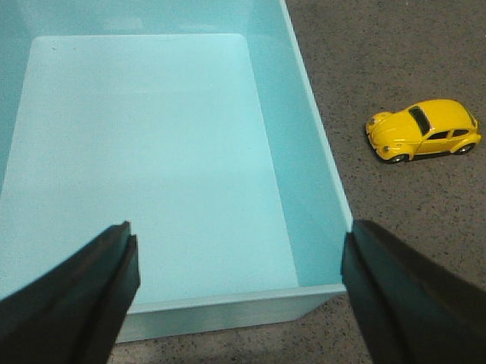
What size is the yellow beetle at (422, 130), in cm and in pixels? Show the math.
Real size ≈ 9.4 cm
Endpoints: (368, 137), (477, 123)
Apparent size = √((477 − 368)² + (137 − 123)²) = 110 px
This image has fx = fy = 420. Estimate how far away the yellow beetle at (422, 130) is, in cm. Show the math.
Depth = focal length × real size ÷ apparent size = 420 × 9.4 ÷ 110 = 35.9 cm
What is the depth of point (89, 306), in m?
0.09
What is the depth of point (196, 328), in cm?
25.9
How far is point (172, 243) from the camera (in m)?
0.31
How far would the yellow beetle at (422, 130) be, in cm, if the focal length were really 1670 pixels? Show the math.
Depth = focal length × real size ÷ apparent size = 1670 × 9.4 ÷ 110 = 142.7 cm
